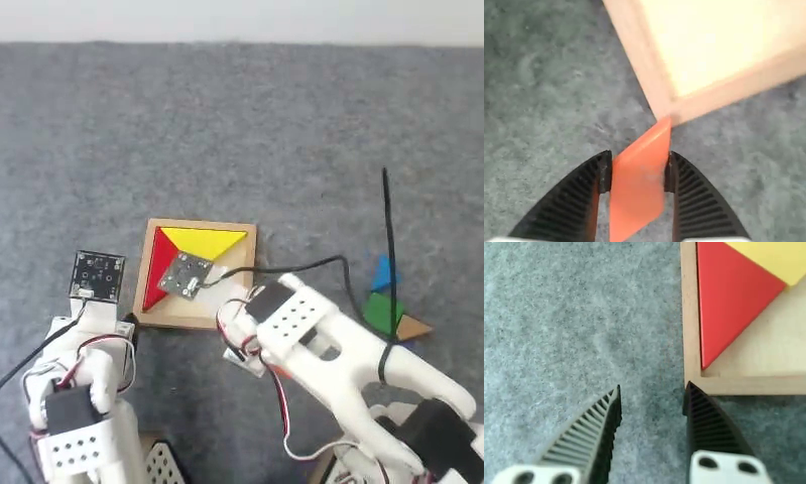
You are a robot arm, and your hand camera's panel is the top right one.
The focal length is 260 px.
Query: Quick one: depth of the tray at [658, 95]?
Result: It's 12.2 centimeters away.
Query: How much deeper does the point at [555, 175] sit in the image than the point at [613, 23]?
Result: It's 2.8 centimeters deeper.
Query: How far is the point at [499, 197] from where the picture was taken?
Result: 14.6 centimeters, roughly.
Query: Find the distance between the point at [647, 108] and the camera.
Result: Looks like 12.8 centimeters.
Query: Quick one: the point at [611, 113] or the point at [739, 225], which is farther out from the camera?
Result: The point at [611, 113], by depth.
